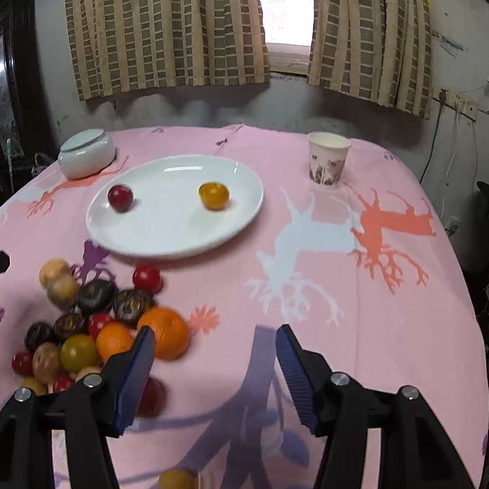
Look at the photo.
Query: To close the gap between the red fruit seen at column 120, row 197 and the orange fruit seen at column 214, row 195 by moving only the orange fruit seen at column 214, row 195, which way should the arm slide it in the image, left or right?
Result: left
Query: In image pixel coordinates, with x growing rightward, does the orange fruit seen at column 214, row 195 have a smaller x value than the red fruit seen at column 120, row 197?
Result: no
